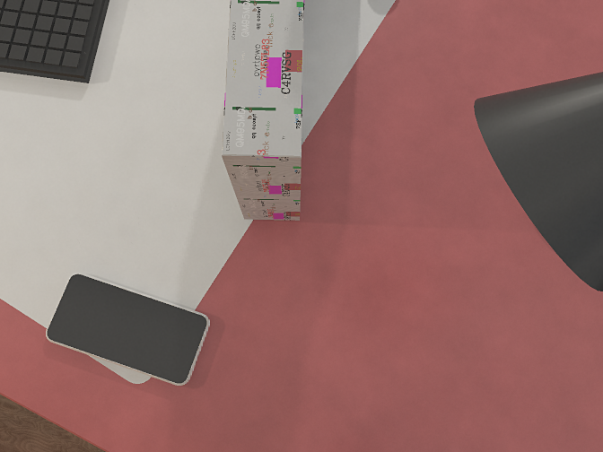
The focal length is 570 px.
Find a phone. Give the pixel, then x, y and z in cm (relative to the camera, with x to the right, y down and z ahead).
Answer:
[128,328], at (-16.5, 9.8, 54.4)

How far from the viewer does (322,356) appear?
54.7cm

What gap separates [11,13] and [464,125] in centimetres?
50.1

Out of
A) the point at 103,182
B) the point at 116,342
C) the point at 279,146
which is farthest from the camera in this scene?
the point at 103,182

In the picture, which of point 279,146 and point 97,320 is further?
point 97,320

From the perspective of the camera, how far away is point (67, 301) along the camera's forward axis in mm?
549

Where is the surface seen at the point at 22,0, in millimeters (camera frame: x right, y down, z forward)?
(-301, -244, 618)

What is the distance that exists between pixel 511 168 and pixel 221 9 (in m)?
0.470

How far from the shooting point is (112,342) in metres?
0.540

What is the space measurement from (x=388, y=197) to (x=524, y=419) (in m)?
0.250

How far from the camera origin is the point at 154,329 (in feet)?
1.783

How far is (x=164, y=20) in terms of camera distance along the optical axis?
63.2 cm

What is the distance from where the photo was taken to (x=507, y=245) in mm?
575

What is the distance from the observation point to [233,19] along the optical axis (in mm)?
426

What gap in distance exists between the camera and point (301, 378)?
1.779 feet

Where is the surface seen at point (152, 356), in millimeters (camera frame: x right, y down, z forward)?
(-140, 123, 538)

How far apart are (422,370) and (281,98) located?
0.298 m

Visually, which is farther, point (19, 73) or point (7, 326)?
point (19, 73)
